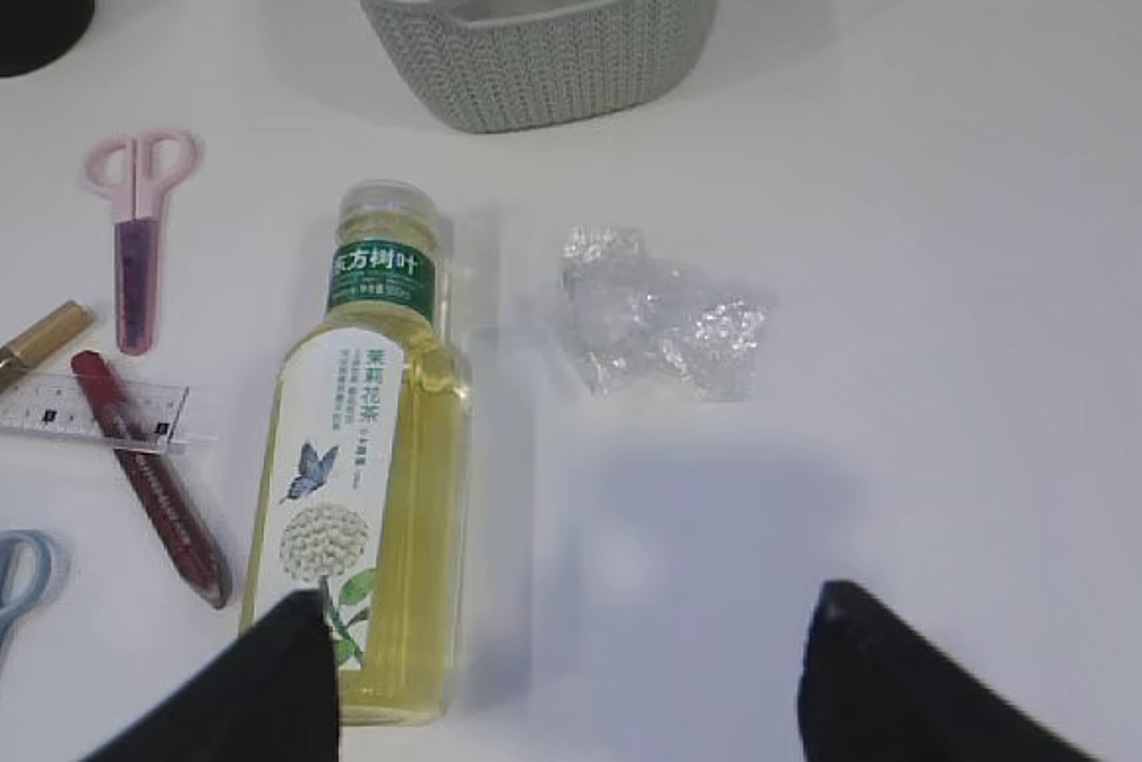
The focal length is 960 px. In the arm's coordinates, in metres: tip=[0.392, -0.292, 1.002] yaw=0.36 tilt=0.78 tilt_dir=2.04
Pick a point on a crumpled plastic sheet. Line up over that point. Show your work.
Crumpled plastic sheet: at (658, 325)
Going straight down, the gripper lands at: (626, 705)
Offset right in the image ~ 0.018 m
Offset up in the image ~ 0.142 m
Image right, in the arm's axes = (cos(yaw), sin(yaw)) = (cos(0.36), sin(0.36)) = (0.936, 0.352)
Image up, in the arm's axes = (-sin(yaw), cos(yaw)) = (-0.352, 0.936)
Move = offset right * image right + offset up * image up = 0.018 * (0.936, 0.352) + 0.142 * (-0.352, 0.936) = (-0.033, 0.139) m
Target = tip + move = (0.392, -0.292) + (-0.033, 0.139) = (0.359, -0.153) m
Distance to move = sqrt((-0.033)**2 + 0.139**2) = 0.143 m
Lined up to begin with (within 0.02 m)? 0.143 >= 0.02, so no
